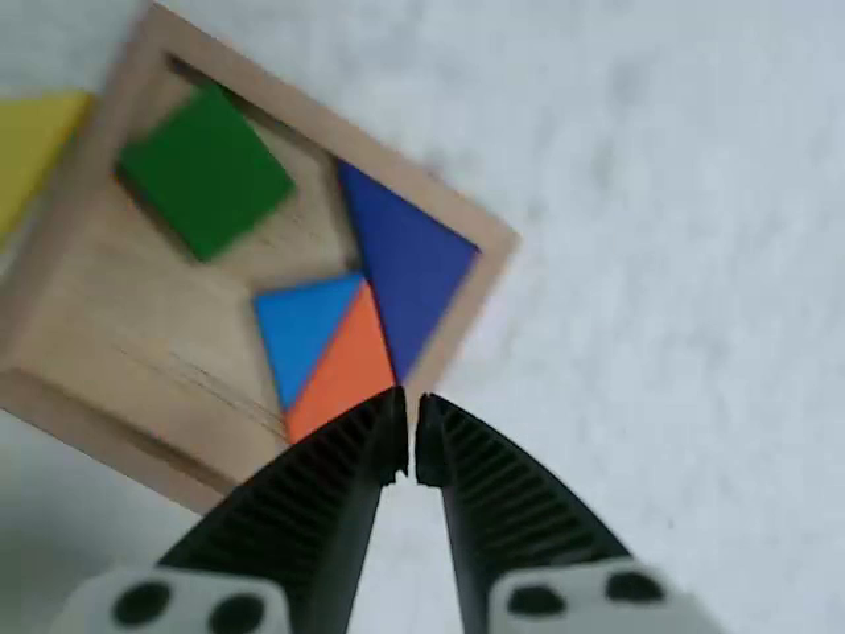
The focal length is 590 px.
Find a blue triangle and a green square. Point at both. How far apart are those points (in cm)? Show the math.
Blue triangle: pixel (417, 260), depth ≈ 17.6 cm
Green square: pixel (203, 168), depth ≈ 16.4 cm
Difference across the image ≈ 6.3 cm
Depth difference = 17.6 - 16.4 = 1.2 cm
Total distance = √(difference across the image² + depth difference²) = √(6.3² + 1.2²) = 6.4 cm
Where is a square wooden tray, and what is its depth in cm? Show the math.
Location: (134, 359)
Edge pixels: (132, 476), (337, 117)
Apparent span = √((337 - 132)² + (476 - 117)²) = 413 px
Actual span ≈ 12.4 cm
Distance from the camera = focal length × actual span / apparent span = 590 × 12.4 / 413 = 17.7 cm
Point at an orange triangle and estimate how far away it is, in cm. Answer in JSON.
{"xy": [353, 370], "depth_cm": 17.8}
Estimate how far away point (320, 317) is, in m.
0.175
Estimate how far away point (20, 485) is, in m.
0.181
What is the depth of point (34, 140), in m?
0.162
